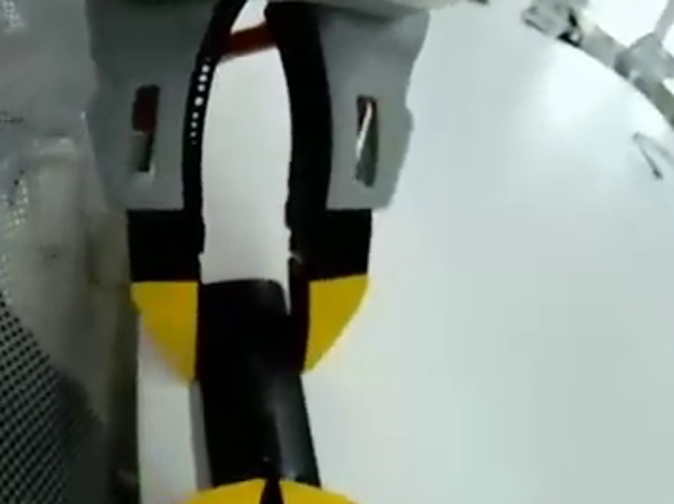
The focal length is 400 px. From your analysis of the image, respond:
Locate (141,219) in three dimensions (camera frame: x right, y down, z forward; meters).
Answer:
(-0.055, -0.010, 0.106)

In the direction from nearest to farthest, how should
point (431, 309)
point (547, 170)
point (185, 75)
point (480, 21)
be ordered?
point (185, 75)
point (431, 309)
point (547, 170)
point (480, 21)

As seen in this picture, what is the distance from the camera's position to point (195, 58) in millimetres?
90

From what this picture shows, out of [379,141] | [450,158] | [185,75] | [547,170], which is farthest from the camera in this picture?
[547,170]

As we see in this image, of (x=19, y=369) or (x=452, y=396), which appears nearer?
(x=19, y=369)

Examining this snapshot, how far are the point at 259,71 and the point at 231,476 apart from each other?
0.27 m

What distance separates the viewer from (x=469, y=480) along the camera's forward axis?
0.15m

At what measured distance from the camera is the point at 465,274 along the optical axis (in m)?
0.21

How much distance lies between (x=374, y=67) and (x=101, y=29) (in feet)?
0.24

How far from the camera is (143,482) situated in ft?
0.37

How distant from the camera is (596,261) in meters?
0.27

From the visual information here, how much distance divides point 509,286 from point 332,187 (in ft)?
0.48

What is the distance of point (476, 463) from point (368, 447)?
5.3cm

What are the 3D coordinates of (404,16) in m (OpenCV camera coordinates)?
(0.021, -0.065, 0.098)

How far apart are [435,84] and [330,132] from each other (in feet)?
0.93

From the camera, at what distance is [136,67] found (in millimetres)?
86

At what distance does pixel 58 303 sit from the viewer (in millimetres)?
148

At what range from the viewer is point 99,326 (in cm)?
15.6

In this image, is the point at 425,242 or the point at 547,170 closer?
the point at 425,242

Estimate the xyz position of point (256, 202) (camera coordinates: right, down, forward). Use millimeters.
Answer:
(-41, -26, 203)

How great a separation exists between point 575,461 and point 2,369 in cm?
27.7

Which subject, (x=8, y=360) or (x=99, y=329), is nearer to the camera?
(x=8, y=360)

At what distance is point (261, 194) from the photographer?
0.21 m
